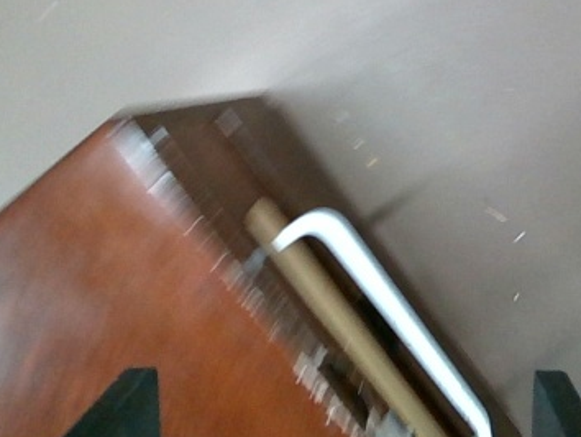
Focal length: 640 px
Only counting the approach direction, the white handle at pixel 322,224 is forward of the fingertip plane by 17.3 cm.
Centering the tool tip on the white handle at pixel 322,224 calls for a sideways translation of 2.4 cm to the left.
